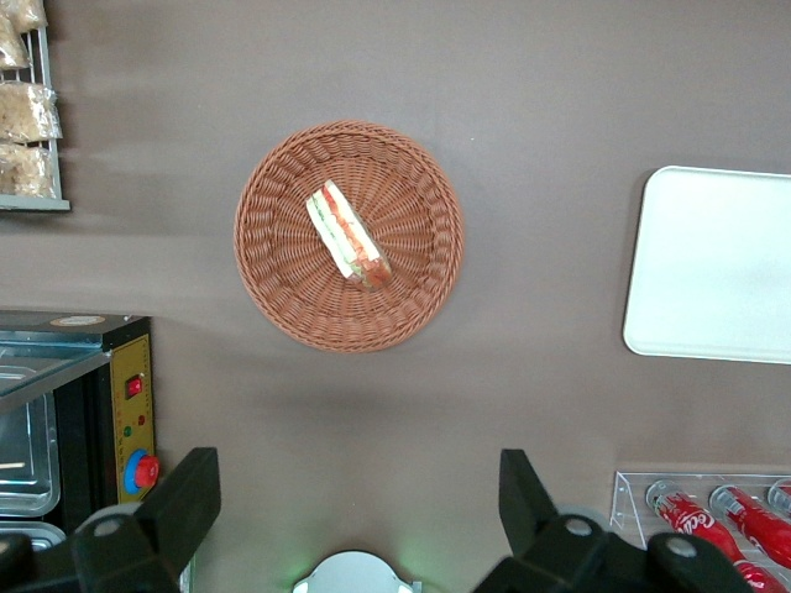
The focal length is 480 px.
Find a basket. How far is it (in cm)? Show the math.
Position in the image: (267, 266)
Edges: (277, 147), (421, 328)
Apparent size = sqrt((421 - 277)^2 + (328 - 147)^2) = 231 px
Actual size: about 29.0 cm
Depth = focal length * actual size / apparent size = 480 * 29.0 / 231 = 60.3 cm
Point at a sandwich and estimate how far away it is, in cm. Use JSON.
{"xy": [349, 235], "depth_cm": 55.8}
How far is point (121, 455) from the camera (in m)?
0.60
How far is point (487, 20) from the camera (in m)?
0.62
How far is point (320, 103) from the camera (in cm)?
63.0
